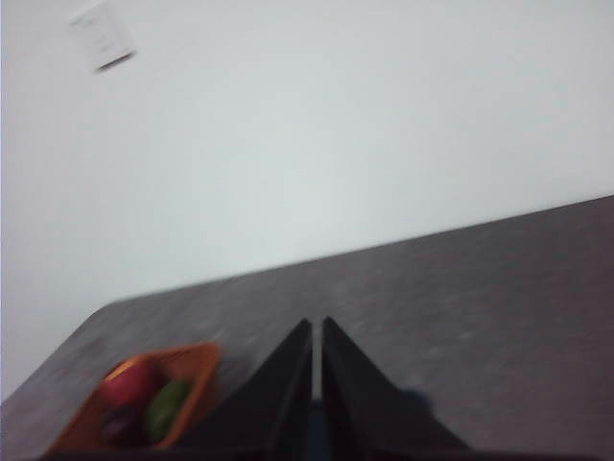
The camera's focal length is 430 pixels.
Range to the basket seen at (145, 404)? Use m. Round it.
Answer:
0.58 meters.
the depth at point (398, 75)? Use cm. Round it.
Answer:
68 centimeters.
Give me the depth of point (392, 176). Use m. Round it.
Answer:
0.75 meters.
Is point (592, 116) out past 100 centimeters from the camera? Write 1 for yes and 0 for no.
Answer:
0
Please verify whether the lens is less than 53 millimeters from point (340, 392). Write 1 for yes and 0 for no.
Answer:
0
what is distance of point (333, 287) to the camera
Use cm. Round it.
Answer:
74 centimeters.
